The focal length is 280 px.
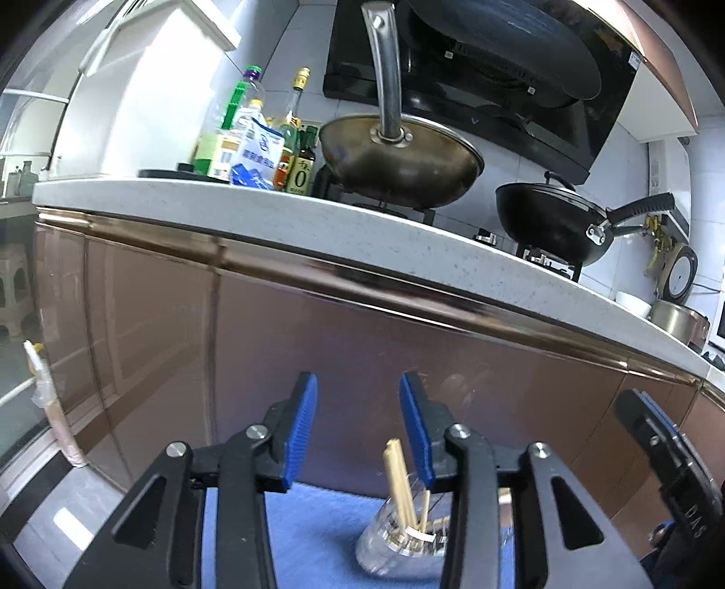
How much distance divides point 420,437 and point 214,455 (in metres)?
0.066

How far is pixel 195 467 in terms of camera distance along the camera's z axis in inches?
2.46

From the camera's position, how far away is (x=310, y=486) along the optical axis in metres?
0.313

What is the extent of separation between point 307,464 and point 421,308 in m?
0.240

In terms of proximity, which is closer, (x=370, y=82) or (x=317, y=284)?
(x=317, y=284)

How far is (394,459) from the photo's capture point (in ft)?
0.612

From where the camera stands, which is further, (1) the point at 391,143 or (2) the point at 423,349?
(1) the point at 391,143

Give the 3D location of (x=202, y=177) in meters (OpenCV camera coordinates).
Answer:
(-0.209, -0.171, 0.301)

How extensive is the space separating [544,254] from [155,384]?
2.472ft

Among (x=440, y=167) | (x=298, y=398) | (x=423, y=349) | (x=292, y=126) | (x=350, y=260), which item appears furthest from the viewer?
(x=292, y=126)

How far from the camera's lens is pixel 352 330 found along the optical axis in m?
0.255

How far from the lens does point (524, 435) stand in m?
0.286

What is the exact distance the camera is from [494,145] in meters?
0.686

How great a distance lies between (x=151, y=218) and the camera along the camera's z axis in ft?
0.745

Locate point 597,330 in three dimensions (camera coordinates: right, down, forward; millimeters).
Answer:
(279, 29, 236)

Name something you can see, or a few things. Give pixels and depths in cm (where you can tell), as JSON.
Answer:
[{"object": "clear glass cup", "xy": [394, 544]}, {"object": "blue mat", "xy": [313, 530], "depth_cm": 24.4}]

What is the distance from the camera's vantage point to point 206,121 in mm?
388

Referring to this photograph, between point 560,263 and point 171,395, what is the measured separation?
75.2 centimetres
